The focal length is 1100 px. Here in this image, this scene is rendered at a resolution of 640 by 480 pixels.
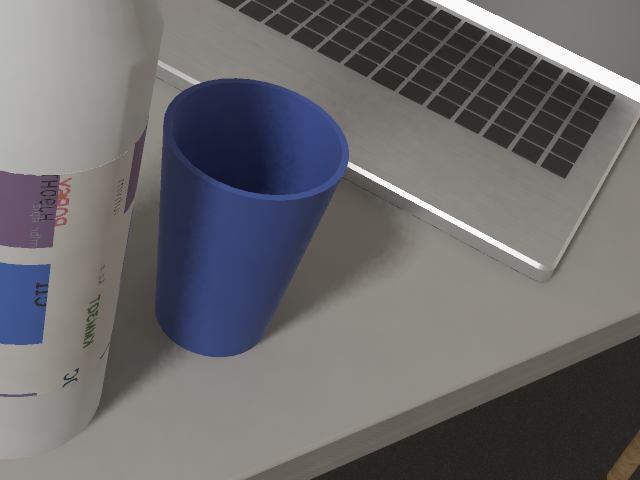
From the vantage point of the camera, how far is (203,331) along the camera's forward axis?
0.481 metres

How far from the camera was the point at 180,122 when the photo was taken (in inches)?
17.92

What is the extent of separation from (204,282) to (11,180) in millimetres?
136

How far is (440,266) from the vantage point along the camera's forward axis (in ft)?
1.891

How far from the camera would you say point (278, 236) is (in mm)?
436

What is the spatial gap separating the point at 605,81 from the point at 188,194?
39.2 centimetres

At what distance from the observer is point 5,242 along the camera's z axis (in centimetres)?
35.2

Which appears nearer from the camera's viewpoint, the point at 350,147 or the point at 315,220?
the point at 315,220

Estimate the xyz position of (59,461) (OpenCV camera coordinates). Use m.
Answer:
(-0.104, 0.088, 0.438)

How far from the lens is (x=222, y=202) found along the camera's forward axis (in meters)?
0.420

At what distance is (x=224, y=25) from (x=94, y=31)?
1.194 ft

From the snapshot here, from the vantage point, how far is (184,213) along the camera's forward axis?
1.431ft

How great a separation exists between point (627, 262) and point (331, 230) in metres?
0.172

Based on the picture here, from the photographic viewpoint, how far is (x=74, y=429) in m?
0.443

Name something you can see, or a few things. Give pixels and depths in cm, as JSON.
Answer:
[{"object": "cup", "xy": [233, 230], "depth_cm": 43.0}]

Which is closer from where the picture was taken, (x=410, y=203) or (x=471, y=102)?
(x=410, y=203)

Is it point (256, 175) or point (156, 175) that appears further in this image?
point (156, 175)

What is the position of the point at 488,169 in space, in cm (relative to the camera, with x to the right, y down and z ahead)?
(9.6, -4.0, 62.7)
